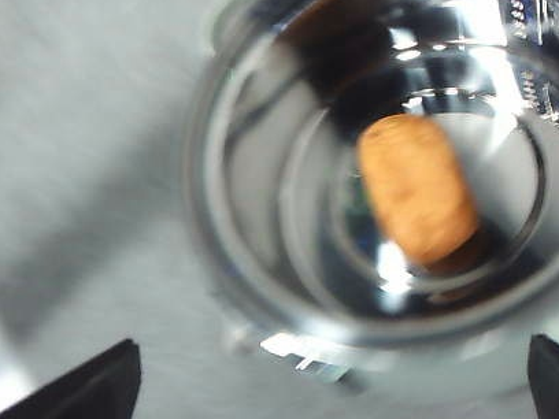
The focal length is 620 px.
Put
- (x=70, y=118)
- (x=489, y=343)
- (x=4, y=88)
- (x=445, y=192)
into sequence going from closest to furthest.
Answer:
(x=489, y=343) → (x=445, y=192) → (x=70, y=118) → (x=4, y=88)

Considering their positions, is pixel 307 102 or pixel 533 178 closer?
pixel 533 178

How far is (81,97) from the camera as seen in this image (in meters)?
0.581

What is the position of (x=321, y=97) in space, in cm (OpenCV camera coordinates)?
(2.6, -7.0, 38.8)

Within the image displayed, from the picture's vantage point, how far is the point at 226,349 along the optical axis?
0.431m

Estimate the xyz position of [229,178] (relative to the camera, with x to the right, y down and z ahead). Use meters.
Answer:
(-0.027, -0.017, 0.344)

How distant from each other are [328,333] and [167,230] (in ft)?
0.812

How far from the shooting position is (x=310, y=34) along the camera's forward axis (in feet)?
1.185

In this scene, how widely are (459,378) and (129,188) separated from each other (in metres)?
0.336

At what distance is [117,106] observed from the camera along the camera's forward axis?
0.559 meters

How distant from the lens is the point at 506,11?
31.9 cm

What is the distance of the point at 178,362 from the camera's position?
44.3 cm

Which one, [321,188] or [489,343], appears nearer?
[489,343]

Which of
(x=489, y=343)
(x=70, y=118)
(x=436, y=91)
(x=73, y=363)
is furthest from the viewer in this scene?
(x=70, y=118)

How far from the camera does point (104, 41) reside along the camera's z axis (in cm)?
59.7

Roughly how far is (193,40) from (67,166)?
0.507 ft

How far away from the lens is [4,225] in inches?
22.06

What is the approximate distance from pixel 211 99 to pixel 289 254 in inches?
3.88

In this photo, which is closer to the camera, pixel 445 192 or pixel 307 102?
pixel 445 192

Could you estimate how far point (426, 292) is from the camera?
351 mm

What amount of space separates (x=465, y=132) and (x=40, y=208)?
363 mm

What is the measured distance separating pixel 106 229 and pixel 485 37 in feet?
1.075

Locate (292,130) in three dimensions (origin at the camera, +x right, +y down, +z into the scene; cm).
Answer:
(0.8, -4.9, 38.7)
